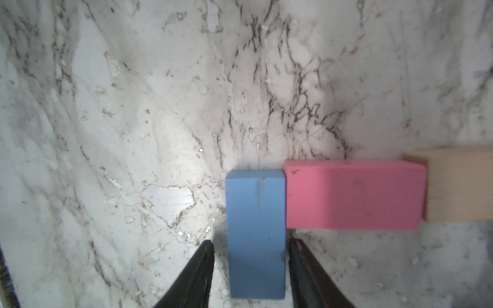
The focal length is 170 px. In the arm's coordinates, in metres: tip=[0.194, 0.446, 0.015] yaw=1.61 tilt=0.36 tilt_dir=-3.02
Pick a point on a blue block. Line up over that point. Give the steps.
Blue block: at (255, 188)
Spot straight below the gripper: (248, 251)
Offset right in the image ≈ 0.003 m
Offset up in the image ≈ 0.036 m
Image right, in the arm's axes = (cos(yaw), sin(yaw)) = (cos(1.61), sin(1.61)) = (-0.039, 0.999)
Image up, in the arm's axes = (-sin(yaw), cos(yaw)) = (-0.999, -0.039)
Move = offset right × image right + offset up × image up = 0.003 × (-0.039, 0.999) + 0.036 × (-0.999, -0.039) = (-0.036, 0.002) m
Target = tip + move = (0.194, 0.446) + (-0.036, 0.002) = (0.158, 0.448) m
Length of the move = √((-0.036)² + 0.002²) = 0.036 m
Lined up before moving (within 0.02 m)? 0.036 ≥ 0.02, so no
